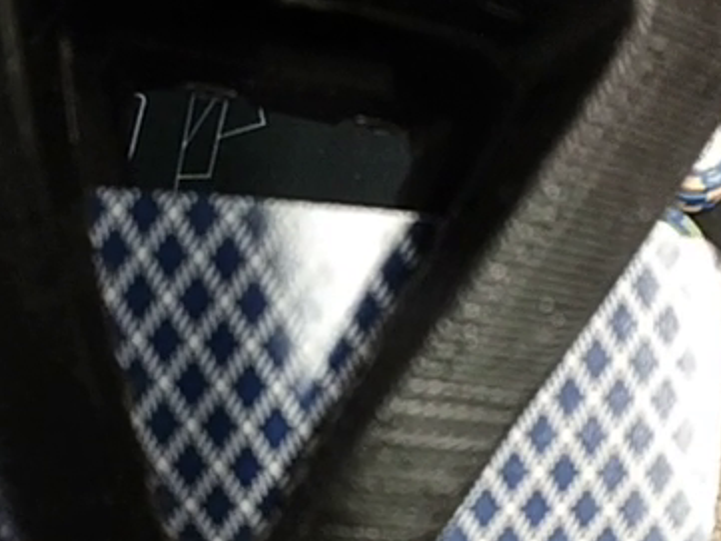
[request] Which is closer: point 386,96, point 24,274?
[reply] point 24,274
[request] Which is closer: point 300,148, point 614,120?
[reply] point 614,120
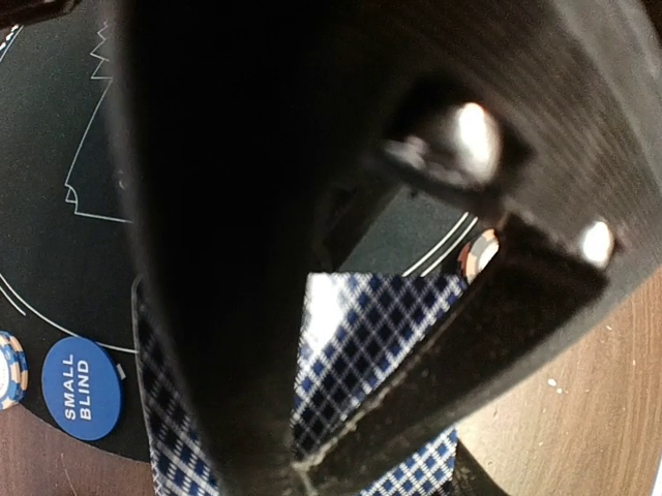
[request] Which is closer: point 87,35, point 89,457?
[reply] point 89,457
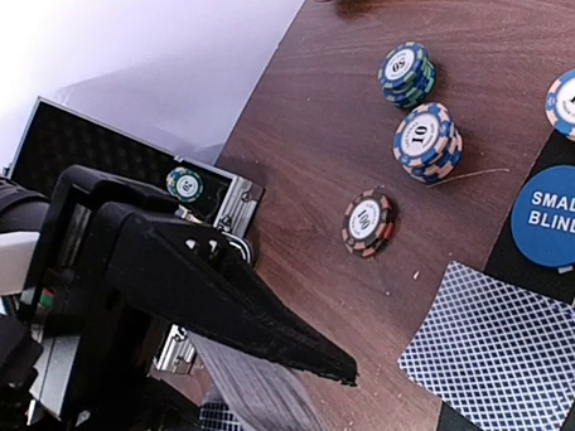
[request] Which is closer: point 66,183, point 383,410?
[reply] point 66,183
